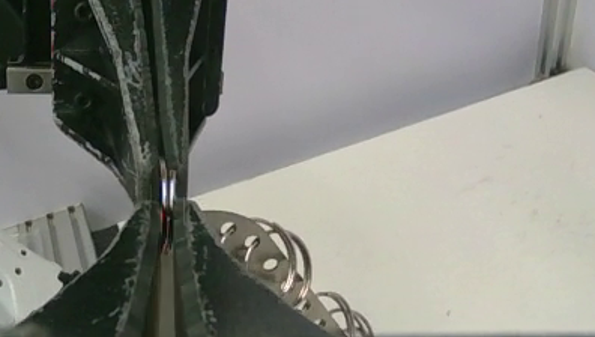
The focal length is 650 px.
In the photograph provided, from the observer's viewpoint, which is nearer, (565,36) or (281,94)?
(281,94)

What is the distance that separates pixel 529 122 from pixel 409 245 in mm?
283

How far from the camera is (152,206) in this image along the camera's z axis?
0.440 feet

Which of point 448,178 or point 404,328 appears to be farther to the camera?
point 448,178

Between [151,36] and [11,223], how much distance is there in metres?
0.734

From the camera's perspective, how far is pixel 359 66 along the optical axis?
0.899 meters

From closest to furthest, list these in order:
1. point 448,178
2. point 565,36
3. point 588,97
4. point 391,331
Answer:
point 391,331 → point 448,178 → point 588,97 → point 565,36

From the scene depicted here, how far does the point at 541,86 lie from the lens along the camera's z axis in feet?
3.204

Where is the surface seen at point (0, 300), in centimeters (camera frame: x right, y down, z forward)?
(-23.8, 10.7, 49.2)

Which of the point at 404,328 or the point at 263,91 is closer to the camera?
the point at 404,328

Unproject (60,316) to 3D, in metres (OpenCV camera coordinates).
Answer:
(-0.030, 0.019, 0.079)

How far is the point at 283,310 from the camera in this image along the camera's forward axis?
0.086 metres

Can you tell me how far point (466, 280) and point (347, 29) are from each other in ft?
1.144

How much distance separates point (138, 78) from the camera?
0.168 meters

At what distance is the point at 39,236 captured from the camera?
0.792m

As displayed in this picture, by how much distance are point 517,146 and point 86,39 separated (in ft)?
2.450

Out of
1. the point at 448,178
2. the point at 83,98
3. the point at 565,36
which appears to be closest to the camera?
the point at 83,98

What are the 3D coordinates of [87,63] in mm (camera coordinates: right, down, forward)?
(-67, -33, 198)

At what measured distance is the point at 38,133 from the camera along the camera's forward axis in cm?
76.9

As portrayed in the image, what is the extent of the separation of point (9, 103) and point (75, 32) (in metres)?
0.601

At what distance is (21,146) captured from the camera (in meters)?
0.768

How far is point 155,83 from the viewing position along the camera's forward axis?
17.2 cm
